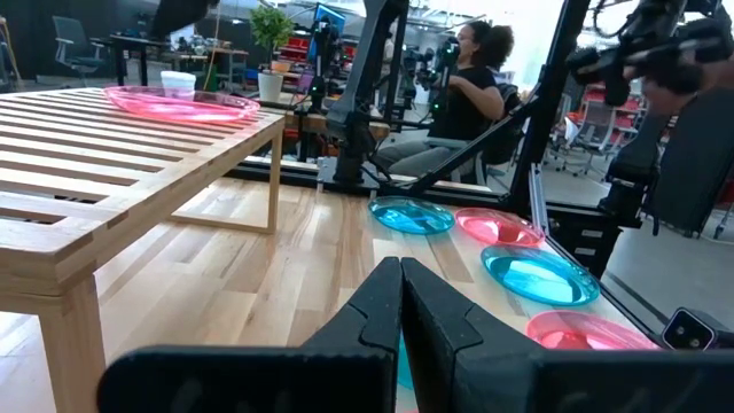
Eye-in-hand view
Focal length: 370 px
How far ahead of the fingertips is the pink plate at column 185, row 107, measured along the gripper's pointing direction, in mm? 306 mm
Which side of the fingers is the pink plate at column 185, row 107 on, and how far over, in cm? 20.6 cm to the left
